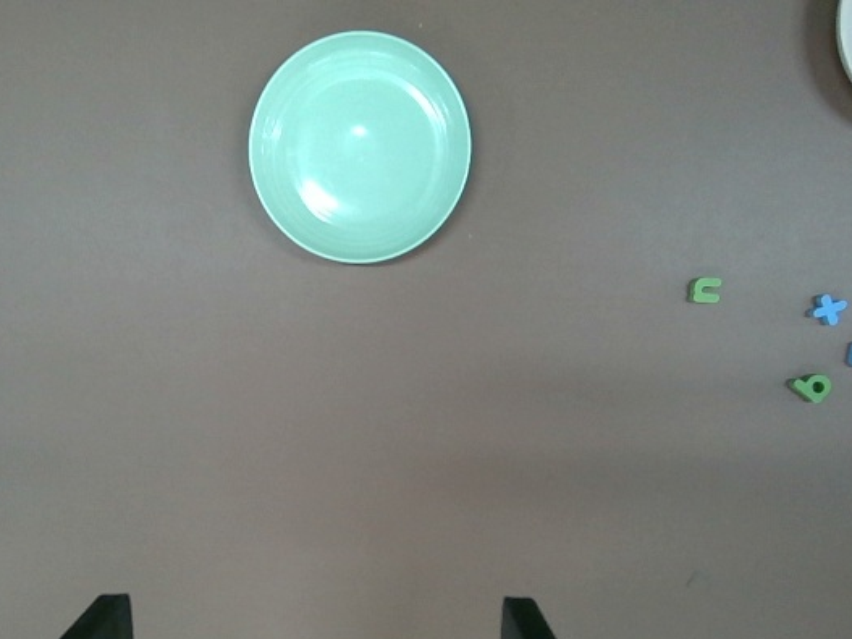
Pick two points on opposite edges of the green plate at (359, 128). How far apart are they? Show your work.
Actual size ≈ 19.8 cm
Opposite edges: (249, 147), (469, 147)
Size in the image = 469 - 249 = 220 px
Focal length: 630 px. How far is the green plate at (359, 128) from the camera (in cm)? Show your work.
Distance = focal length × actual size / size in the image = 630 × 19.8 / 220 = 56.7 cm
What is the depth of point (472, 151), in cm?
57.9
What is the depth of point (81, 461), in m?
0.645
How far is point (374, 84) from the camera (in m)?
0.570
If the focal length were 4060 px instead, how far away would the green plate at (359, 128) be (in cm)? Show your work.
Distance = focal length × actual size / size in the image = 4060 × 19.8 / 220 = 365.4 cm
